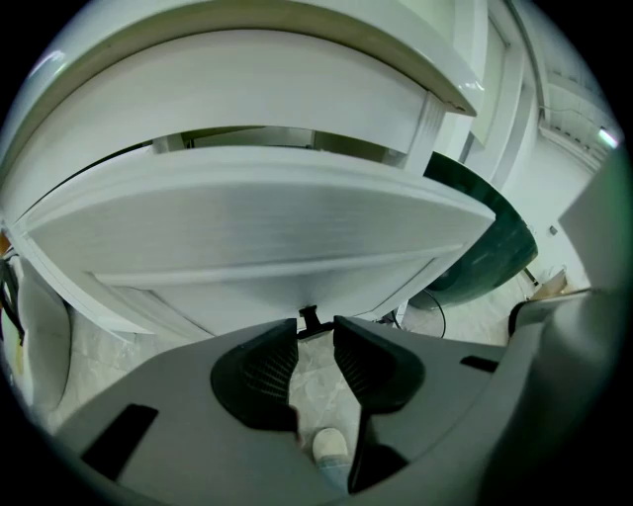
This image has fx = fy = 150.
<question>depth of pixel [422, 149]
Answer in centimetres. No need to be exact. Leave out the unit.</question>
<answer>15</answer>
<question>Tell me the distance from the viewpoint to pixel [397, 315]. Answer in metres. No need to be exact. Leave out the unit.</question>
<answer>0.52</answer>
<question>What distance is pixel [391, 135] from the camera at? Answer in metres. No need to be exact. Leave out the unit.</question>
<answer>0.14</answer>
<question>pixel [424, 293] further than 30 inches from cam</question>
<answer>nope</answer>
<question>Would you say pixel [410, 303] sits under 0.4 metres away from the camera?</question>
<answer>nope</answer>
